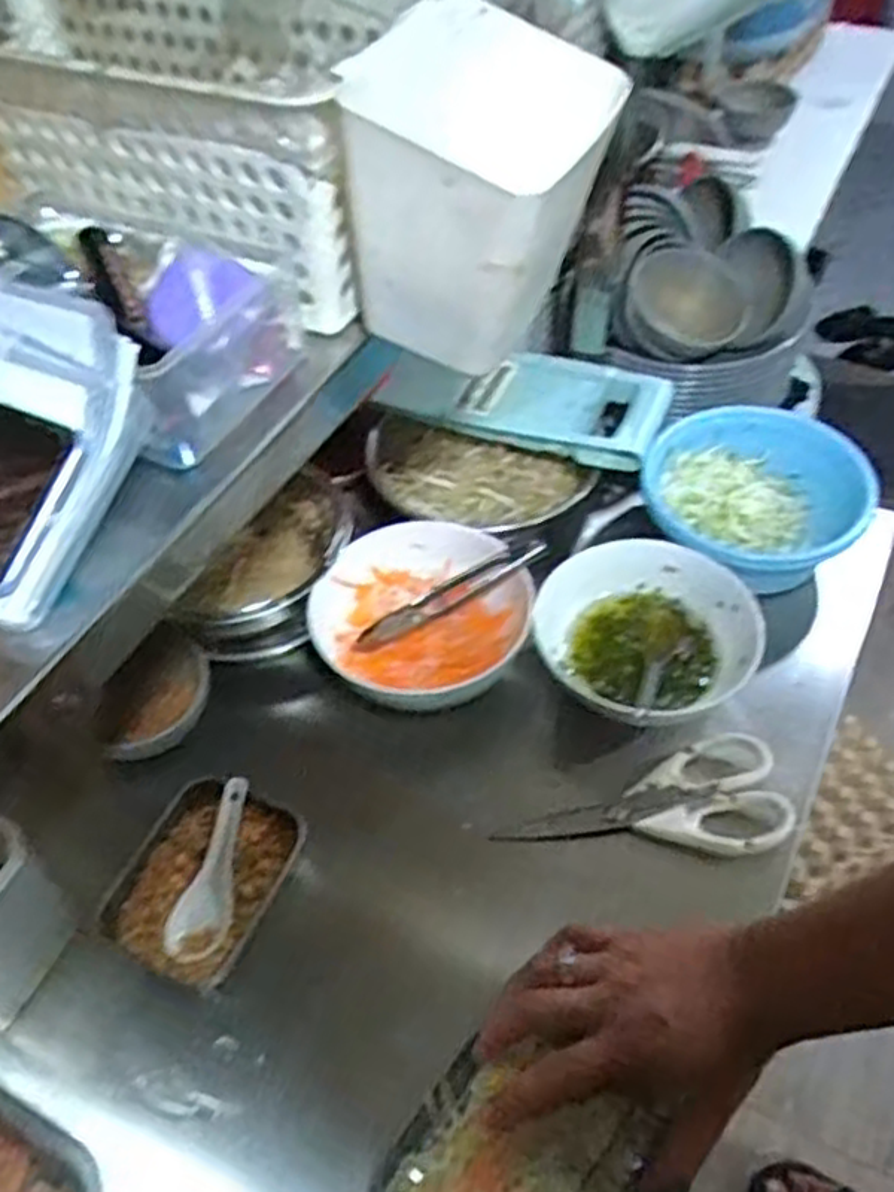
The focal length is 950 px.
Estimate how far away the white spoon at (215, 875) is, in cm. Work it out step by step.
Opposite edges: (246, 779), (170, 958)
True size parallel to the image plane ~ 13.7 cm
Apparent size = sqrt((246 - 170)**2 + (958 - 779)**2) = 194 px
Depth = focal length * true size / apparent size = 950 * 13.7 / 194 = 67.1 cm
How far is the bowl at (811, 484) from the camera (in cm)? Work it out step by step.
Opposite edges: (640, 491), (880, 491)
True size parallel to the image plane ~ 21.6 cm
Apparent size = 880 - 640 = 240 px
Depth = focal length * true size / apparent size = 950 * 21.6 / 240 = 85.5 cm
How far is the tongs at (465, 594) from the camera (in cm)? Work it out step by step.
Opposite edges: (358, 648), (544, 542)
True size parallel to the image plane ~ 17.5 cm
Apparent size = sqrt((544 - 358)**2 + (648 - 542)**2) = 214 px
Depth = focal length * true size / apparent size = 950 * 17.5 / 214 = 77.7 cm
